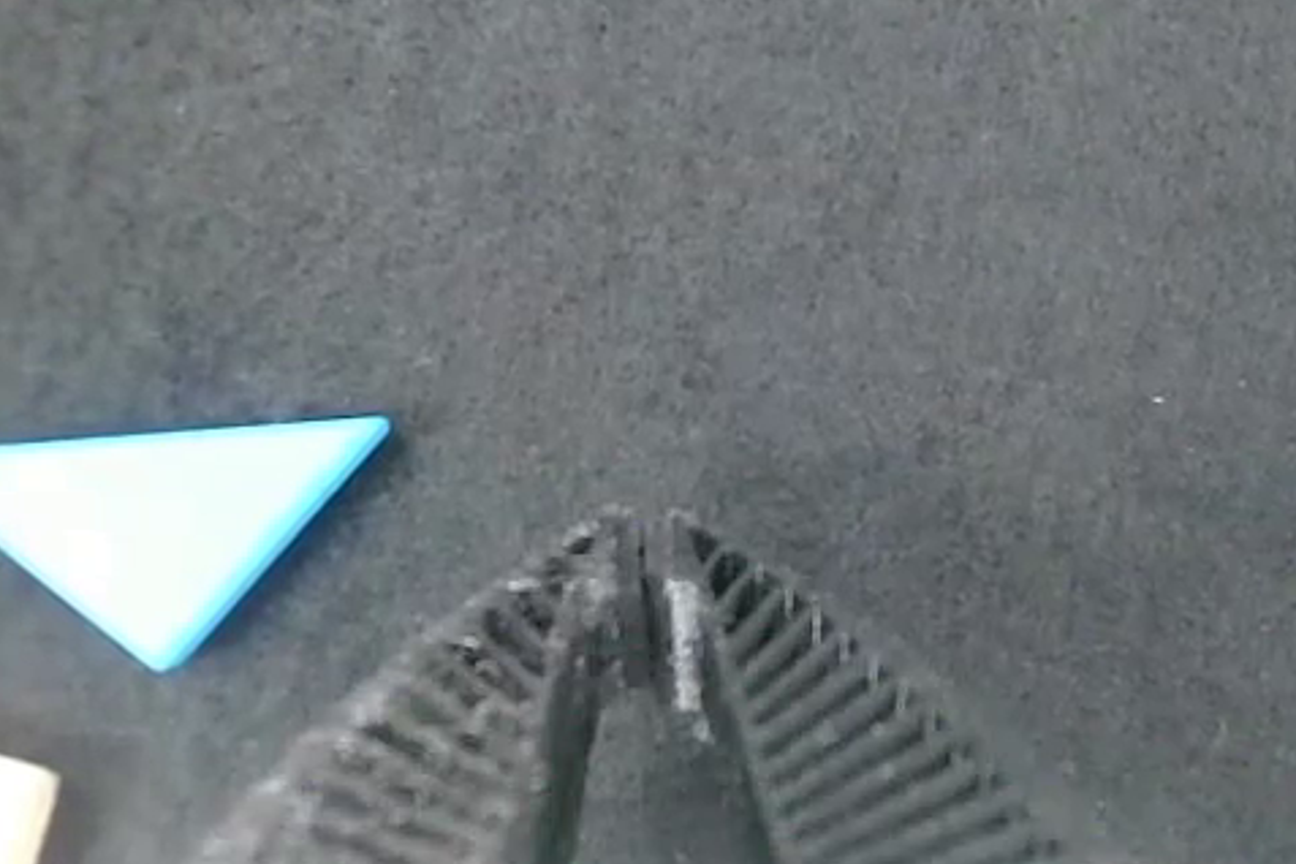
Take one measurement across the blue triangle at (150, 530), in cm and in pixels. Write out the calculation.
Physical span: about 2.4 cm
Edge pixels: (143, 436), (161, 669)
Apparent span = sqrt((161 - 143)^2 + (669 - 436)^2) = 234 px
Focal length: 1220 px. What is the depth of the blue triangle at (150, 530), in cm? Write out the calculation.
Distance from the camera = focal length * physical span / apparent span = 1220 * 2.4 / 234 = 12.5 cm
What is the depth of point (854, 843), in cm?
8.7
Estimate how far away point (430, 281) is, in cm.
14.2
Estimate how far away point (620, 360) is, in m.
0.145
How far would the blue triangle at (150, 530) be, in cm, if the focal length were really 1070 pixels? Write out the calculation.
Distance from the camera = focal length * physical span / apparent span = 1070 * 2.4 / 234 = 11.0 cm
